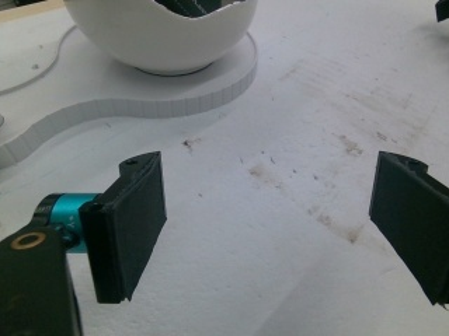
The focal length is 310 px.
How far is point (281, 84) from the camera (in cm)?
26.3
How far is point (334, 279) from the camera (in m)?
0.152
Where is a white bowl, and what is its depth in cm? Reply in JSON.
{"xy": [167, 44], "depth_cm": 18.9}
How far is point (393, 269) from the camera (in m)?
0.159
